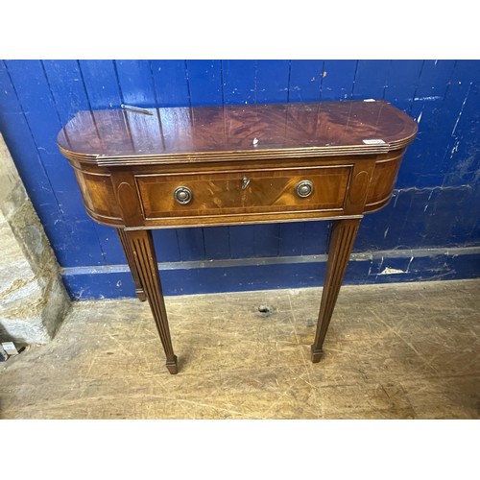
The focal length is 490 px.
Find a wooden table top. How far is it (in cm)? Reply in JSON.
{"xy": [236, 130], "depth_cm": 125.1}
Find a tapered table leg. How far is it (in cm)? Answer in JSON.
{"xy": [152, 286], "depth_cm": 137.6}
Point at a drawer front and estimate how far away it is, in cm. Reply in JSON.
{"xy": [243, 192], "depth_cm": 119.6}
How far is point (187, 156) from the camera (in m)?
1.12
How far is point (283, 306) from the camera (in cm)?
183.7
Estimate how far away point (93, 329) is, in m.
1.76
